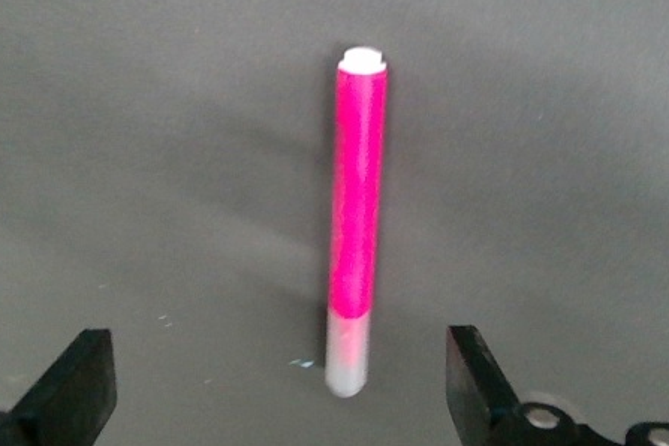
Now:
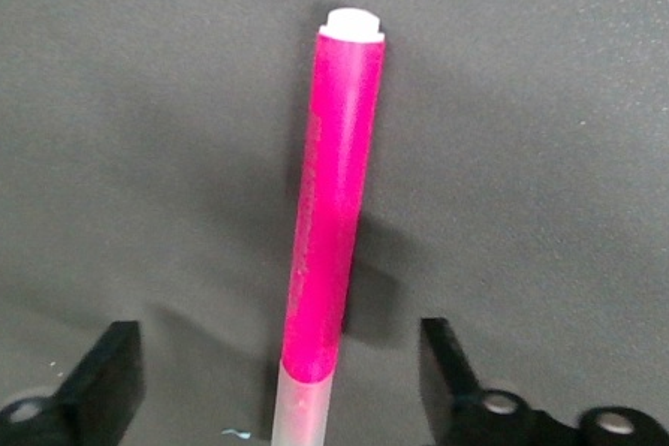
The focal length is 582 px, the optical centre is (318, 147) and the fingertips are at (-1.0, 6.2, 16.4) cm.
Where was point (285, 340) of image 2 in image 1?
[330, 287]
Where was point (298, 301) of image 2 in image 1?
[338, 259]
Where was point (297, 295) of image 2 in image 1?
[336, 255]
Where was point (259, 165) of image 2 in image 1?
[294, 139]
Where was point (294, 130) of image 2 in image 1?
[321, 110]
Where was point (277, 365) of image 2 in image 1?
[325, 304]
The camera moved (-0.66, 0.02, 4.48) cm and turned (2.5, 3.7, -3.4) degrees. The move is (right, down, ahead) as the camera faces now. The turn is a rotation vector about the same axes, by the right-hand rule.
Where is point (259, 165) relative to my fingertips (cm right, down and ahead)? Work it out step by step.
Same point in image 1: (294, 139)
Lens distortion: small
Corrected for the turn = (294, 139) rotated by (-2.5, -3.7, 3.4) degrees = (256, 162)
Shift in x = 256 - 259 = -3 px, too small to triangulate
Depth by eye ≈ 15.0 cm
Right of the camera = (x - centre x) × depth / focal length = (259 - 318) × 15.0 / 582 = -1.5 cm
Down from the camera = (y - centre y) × depth / focal length = (165 - 147) × 15.0 / 582 = 0.5 cm
From the fingertips = (right, down, depth) - fingertips = (-1.5, 0.5, 15.0) - (-1.0, 6.2, 16.4) = (-0.5, -5.7, -1.4) cm
Is that point where the fingertips would close? no
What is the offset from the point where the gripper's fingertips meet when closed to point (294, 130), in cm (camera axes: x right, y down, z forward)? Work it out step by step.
Same point in image 1: (321, 110)
Lens distortion: small
Corrected for the turn = (321, 110) rotated by (-2.5, -3.7, 3.4) degrees = (285, 135)
Shift in x = 285 - 294 = -9 px, too small to triangulate
Depth by eye ≈ 14.6 cm
Right of the camera = (x - centre x) × depth / focal length = (294 - 318) × 14.6 / 582 = -0.6 cm
Down from the camera = (y - centre y) × depth / focal length = (130 - 147) × 14.6 / 582 = -0.4 cm
From the fingertips = (right, down, depth) - fingertips = (-0.6, -0.4, 14.6) - (-1.0, 6.2, 16.4) = (0.4, -6.6, -1.8) cm
Is that point where the fingertips would close? no
